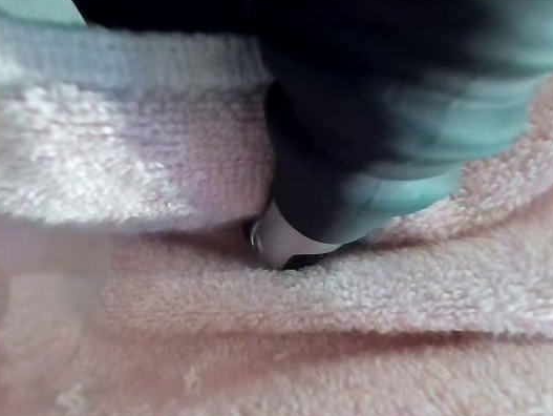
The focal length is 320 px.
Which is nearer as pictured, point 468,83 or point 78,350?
point 468,83

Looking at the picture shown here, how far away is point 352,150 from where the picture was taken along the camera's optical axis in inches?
2.65

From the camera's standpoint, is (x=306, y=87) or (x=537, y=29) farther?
(x=306, y=87)

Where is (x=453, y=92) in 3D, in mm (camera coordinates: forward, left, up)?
(55, -31, 20)

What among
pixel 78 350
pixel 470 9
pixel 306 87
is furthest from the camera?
pixel 78 350

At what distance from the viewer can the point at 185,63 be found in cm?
7.8

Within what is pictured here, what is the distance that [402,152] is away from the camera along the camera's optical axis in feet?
0.208

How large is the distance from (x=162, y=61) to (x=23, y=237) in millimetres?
128

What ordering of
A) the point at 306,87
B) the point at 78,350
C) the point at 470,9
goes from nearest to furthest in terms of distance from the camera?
the point at 470,9 → the point at 306,87 → the point at 78,350

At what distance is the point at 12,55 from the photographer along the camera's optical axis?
0.286 feet

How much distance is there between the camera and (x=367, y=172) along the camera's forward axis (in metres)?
0.070

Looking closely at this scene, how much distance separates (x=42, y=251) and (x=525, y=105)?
0.598 ft

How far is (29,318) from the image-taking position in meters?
0.136

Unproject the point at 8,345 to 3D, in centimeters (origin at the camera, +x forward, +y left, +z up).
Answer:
(13.2, 11.0, -5.6)

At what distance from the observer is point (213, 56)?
0.257ft

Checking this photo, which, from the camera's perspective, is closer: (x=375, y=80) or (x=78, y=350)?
(x=375, y=80)

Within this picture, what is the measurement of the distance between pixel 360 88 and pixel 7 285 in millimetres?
174

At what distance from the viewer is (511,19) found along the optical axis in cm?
4.8

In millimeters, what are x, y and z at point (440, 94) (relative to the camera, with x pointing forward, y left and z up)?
(55, -29, 20)

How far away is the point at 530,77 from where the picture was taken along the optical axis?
0.179 feet

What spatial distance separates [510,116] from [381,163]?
0.027 m

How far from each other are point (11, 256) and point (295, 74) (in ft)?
0.521
